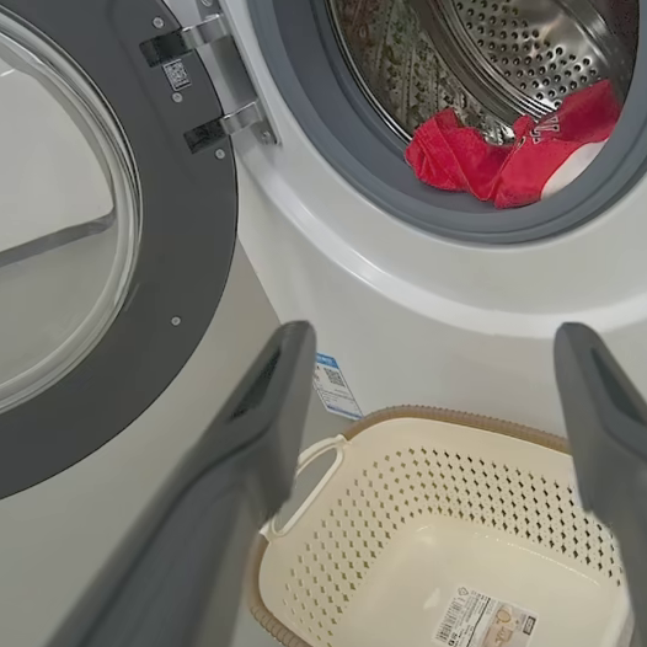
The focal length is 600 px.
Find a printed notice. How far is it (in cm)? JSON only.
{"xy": [484, 627], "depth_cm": 47.3}
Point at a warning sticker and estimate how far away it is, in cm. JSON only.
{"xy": [347, 404], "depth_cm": 69.2}
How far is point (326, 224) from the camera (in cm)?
54.6
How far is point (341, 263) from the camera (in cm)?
54.1
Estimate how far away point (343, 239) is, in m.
0.544
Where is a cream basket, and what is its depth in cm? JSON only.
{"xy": [440, 551], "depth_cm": 54.6}
